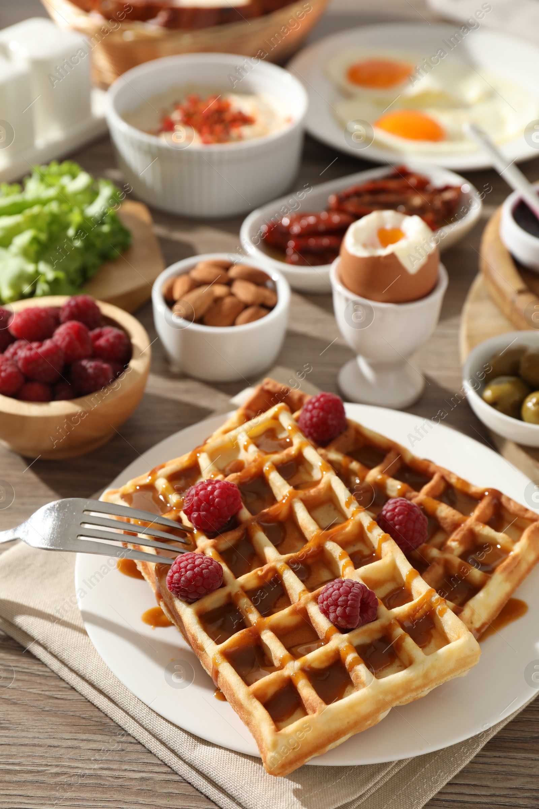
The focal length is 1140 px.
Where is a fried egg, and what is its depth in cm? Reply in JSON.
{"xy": [405, 77], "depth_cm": 79.0}
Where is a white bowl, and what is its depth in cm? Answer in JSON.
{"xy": [319, 204], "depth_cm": 66.8}
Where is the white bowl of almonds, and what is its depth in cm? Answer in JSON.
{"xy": [220, 316], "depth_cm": 56.1}
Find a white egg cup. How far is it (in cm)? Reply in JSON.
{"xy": [383, 342], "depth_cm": 54.3}
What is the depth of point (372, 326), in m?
0.537
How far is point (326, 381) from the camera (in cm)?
57.9
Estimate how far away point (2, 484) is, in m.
0.525
